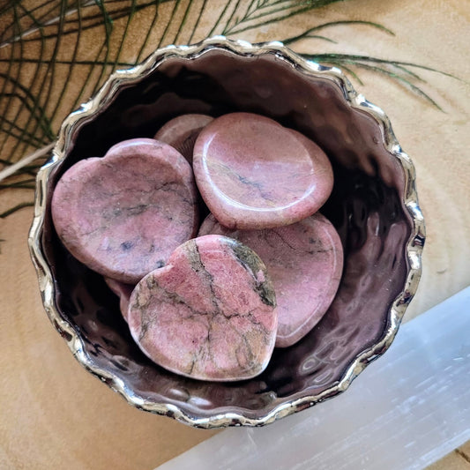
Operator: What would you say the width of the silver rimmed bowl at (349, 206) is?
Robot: about 11.2 centimetres
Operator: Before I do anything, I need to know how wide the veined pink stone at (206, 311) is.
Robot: about 4.0 centimetres
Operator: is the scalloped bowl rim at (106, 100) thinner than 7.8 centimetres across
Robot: no
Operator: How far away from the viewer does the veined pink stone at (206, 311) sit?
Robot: about 25.5 centimetres
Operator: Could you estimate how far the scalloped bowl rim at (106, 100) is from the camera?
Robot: about 25.3 centimetres
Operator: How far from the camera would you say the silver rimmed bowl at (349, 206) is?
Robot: about 27.7 centimetres
